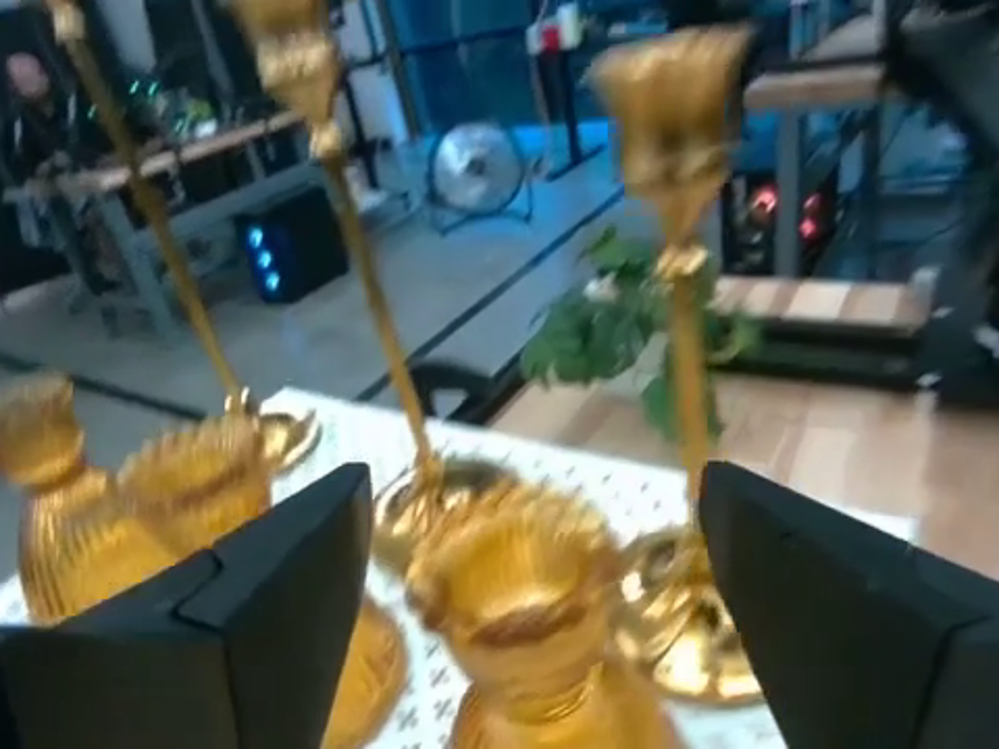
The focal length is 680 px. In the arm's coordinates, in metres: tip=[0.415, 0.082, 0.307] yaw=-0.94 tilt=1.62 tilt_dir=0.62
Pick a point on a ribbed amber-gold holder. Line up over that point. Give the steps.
Ribbed amber-gold holder: at (88, 552)
Spot straight below the gripper: (553, 626)
Error right in the picture ≈ -0.167 m
Error up in the picture ≈ 0.124 m
Picture right, in the arm's axes = (cos(yaw), sin(yaw)) = (cos(-0.94), sin(-0.94)) = (0.590, -0.808)
Picture up, in the arm's axes = (-sin(yaw), cos(yaw)) = (0.808, 0.590)
Move = error right * picture right + error up * picture up = -0.167 * (0.590, -0.808) + 0.124 * (0.808, 0.590) = (0.002, 0.208) m
Goal = tip + move = (0.415, 0.082) + (0.002, 0.208) = (0.417, 0.290) m
Distance to move = sqrt(0.002^2 + 0.208^2) = 0.208 m
Lined up before moving (within 0.02 m)? 0.208 >= 0.02, so no
